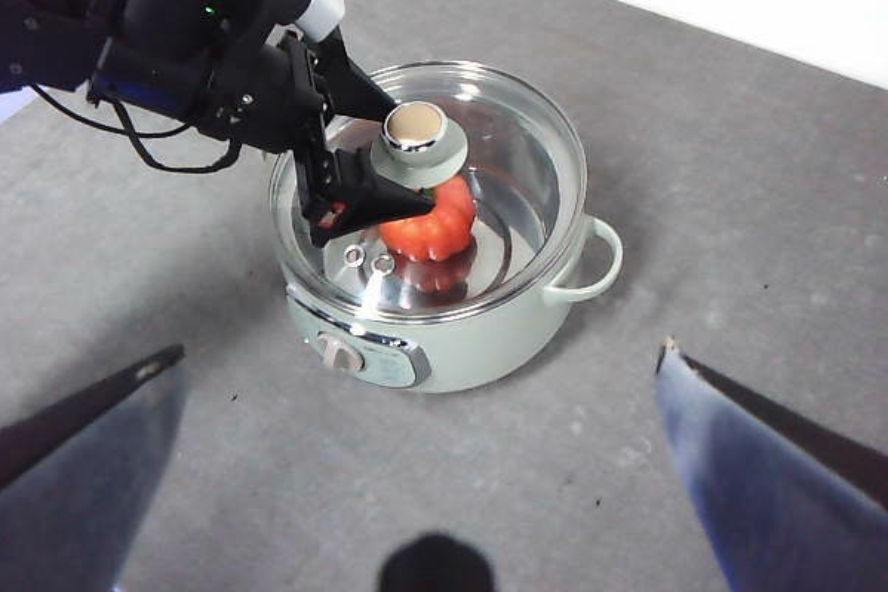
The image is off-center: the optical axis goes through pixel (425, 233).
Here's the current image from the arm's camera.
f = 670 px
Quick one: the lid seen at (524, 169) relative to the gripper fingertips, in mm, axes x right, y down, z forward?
84, -80, 432

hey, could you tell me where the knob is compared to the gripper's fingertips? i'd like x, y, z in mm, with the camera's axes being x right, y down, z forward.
-60, 60, 338

